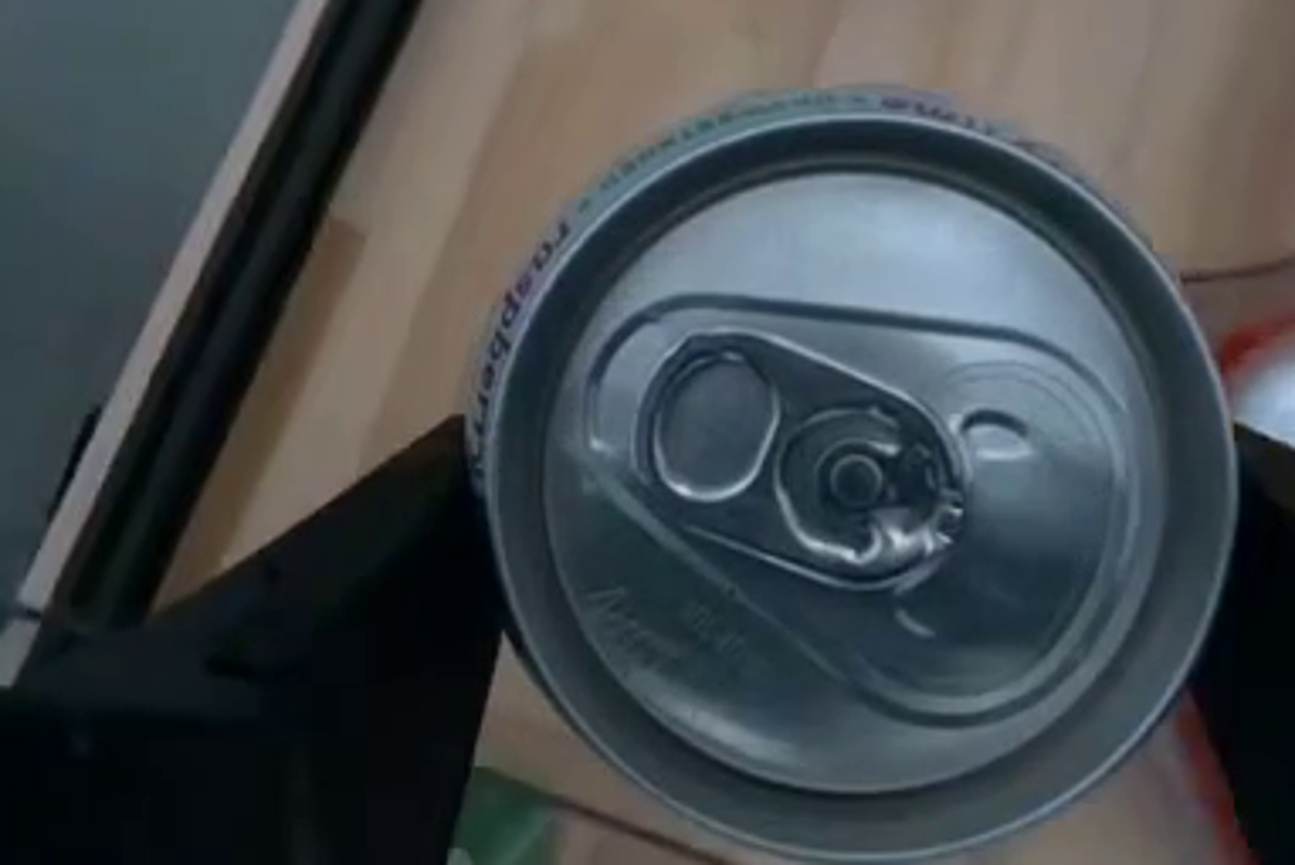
Is the width of the gripped can at [852, 435] smaller than 20 mm? Format: JSON
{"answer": false}
Picture the camera frozen in place: which way must the gripped can at [852, 435] move to reach the horizontal centre of the image? Format: JSON
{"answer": "left"}
